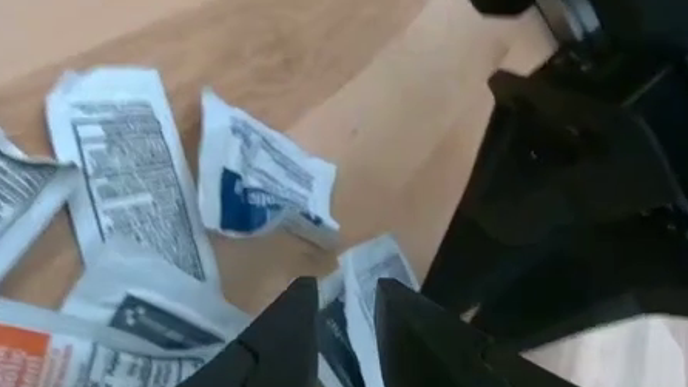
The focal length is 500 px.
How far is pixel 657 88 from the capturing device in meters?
0.12

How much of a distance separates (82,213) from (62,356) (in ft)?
0.10

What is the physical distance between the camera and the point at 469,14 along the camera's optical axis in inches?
10.94

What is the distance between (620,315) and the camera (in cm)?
15.8

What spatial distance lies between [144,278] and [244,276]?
29 mm

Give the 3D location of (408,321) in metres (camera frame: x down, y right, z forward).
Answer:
(0.021, 0.010, 0.083)

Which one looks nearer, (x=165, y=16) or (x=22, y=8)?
(x=22, y=8)

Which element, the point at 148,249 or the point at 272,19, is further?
the point at 272,19

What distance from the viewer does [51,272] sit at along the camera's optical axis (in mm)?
94

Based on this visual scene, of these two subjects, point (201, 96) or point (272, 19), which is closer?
point (201, 96)

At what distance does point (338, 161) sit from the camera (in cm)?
16.7

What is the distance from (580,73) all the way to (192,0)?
10.9 cm

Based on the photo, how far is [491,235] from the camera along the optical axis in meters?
0.14

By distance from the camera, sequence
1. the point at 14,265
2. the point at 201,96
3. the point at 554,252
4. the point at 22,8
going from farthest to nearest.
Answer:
the point at 554,252 > the point at 201,96 > the point at 22,8 > the point at 14,265

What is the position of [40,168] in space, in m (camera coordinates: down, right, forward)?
(-0.005, -0.063, 0.098)

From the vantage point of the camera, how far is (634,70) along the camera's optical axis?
4.75 inches

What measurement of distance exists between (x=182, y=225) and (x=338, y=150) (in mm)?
69

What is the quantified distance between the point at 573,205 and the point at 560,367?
119 mm

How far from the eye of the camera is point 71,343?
0.09 meters

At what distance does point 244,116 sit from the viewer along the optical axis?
14.2 centimetres

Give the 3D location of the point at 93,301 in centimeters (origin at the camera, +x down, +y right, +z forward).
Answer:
(2.2, -5.1, 9.6)

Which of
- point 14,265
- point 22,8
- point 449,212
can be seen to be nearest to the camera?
point 14,265

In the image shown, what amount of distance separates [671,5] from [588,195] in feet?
0.15
